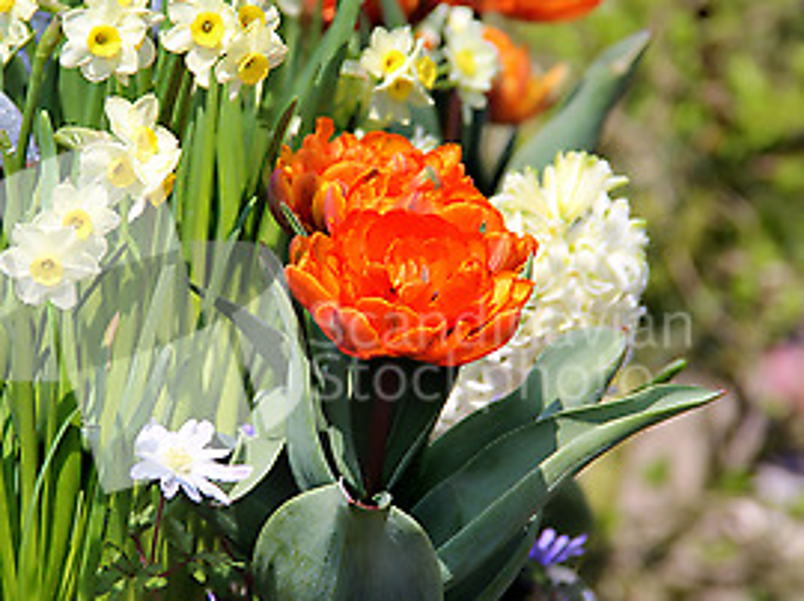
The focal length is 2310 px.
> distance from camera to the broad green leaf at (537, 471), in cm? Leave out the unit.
77.2
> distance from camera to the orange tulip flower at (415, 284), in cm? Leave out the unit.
73.1
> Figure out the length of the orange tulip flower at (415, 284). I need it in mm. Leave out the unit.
78
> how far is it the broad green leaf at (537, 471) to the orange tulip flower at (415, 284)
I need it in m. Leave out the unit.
0.086
